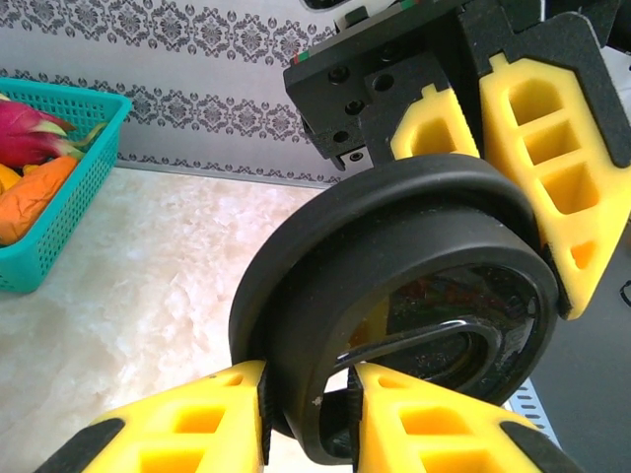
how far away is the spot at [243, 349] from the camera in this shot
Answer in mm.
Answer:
roughly 85 millimeters
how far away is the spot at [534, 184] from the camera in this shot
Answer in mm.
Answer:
roughly 92 millimeters
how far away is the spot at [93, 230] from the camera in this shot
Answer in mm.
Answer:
roughly 536 millimeters
